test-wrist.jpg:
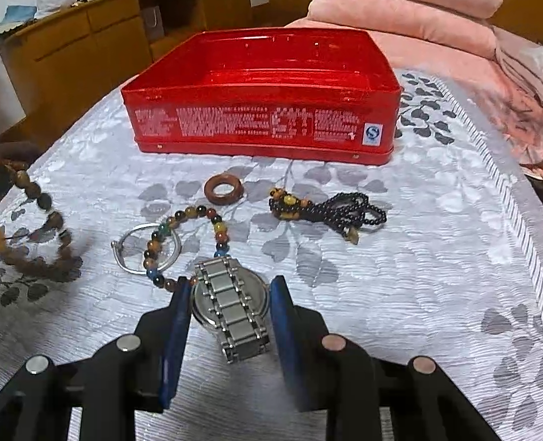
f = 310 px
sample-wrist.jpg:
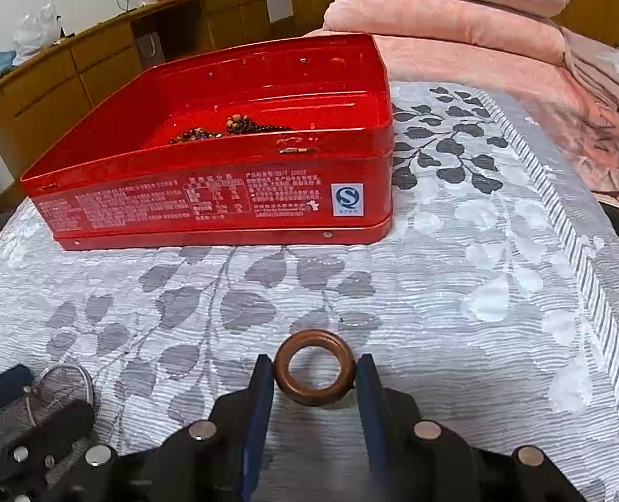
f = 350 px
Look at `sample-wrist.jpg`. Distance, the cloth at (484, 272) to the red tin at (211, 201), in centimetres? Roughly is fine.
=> 14 cm.
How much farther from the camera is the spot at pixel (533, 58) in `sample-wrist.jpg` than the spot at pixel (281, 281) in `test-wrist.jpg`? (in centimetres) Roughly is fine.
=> 51 cm.
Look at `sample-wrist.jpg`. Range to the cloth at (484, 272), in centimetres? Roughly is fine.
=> 16 cm.
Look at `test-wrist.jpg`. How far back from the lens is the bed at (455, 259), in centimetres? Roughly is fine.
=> 18 cm.
